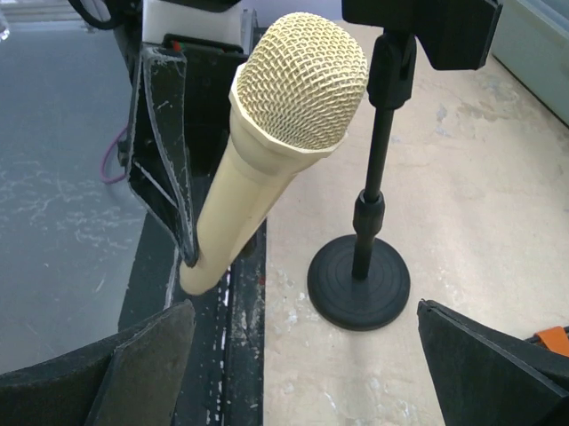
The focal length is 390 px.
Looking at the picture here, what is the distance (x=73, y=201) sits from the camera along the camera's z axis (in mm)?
509

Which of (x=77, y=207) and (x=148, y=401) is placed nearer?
(x=148, y=401)

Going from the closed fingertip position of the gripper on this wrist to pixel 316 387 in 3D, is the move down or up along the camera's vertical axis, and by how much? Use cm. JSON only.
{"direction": "down", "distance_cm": 12.6}

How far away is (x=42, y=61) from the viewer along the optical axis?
709 mm

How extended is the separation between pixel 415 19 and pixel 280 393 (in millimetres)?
324

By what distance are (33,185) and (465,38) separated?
0.557 meters

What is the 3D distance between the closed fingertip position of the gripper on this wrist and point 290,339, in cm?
25.7

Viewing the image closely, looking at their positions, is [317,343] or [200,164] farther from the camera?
[317,343]

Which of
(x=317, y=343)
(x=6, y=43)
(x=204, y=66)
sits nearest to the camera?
(x=204, y=66)

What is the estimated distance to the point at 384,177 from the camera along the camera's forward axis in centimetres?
50.0

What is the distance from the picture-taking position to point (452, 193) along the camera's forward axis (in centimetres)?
47.6

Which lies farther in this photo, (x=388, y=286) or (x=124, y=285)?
(x=124, y=285)

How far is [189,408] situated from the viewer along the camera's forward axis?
0.354 metres

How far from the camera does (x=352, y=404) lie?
1.134 feet

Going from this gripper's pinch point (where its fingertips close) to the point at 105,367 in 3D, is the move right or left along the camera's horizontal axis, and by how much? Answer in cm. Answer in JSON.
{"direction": "left", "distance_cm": 4.6}

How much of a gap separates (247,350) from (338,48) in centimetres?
32.5

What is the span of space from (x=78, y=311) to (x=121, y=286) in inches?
1.87

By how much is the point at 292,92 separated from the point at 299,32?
0.021 metres

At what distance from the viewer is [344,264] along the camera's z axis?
413 millimetres

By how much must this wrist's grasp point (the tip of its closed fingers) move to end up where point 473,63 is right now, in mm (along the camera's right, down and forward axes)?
(67, -97, 2)

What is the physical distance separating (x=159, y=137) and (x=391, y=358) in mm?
292

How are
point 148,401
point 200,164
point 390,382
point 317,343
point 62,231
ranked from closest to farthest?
point 148,401 < point 200,164 < point 390,382 < point 317,343 < point 62,231

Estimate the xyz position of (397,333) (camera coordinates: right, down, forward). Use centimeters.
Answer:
(11.4, 12.1, 38.0)

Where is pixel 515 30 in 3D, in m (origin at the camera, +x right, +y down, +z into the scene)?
(0.351, -0.279, 0.561)

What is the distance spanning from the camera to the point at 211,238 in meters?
0.222

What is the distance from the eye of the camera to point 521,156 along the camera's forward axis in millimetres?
503

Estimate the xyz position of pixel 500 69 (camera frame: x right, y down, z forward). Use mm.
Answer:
(359, -239, 616)
